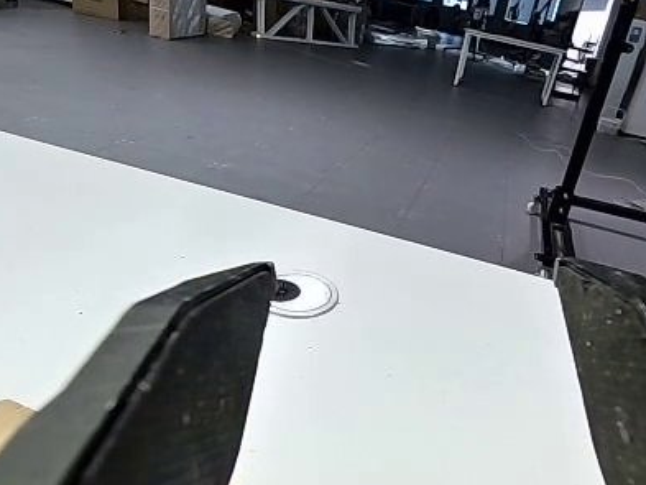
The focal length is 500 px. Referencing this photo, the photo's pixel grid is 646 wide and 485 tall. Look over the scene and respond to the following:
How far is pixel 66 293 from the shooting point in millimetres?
345

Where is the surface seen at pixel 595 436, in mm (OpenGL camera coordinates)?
(45, -32, -76)

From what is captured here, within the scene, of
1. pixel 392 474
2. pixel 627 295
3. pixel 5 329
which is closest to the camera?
pixel 627 295

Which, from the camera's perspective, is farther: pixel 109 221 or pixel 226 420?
pixel 109 221

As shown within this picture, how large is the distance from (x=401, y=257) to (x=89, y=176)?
303 mm

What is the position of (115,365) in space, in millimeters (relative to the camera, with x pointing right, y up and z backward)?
(-24, -15, -65)

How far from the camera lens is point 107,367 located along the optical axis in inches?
2.56

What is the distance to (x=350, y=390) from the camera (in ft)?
0.94

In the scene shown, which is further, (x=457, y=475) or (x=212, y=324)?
(x=457, y=475)

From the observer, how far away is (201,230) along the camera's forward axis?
0.44m

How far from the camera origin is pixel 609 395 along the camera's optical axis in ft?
0.23

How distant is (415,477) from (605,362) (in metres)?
0.19

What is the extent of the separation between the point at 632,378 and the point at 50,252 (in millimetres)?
397

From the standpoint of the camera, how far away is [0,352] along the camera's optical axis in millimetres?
294

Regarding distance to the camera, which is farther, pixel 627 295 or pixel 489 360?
pixel 489 360

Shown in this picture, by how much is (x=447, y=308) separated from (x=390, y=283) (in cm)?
5.1

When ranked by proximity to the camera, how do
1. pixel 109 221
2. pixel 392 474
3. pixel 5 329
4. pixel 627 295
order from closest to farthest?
pixel 627 295
pixel 392 474
pixel 5 329
pixel 109 221

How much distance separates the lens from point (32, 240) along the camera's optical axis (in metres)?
0.40

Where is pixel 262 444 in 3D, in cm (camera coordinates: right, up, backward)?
(-2.9, -9.9, -25.0)

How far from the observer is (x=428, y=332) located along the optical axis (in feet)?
1.11

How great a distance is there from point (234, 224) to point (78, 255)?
0.12 m

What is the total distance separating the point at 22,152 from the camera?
542 millimetres

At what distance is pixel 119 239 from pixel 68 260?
0.04m
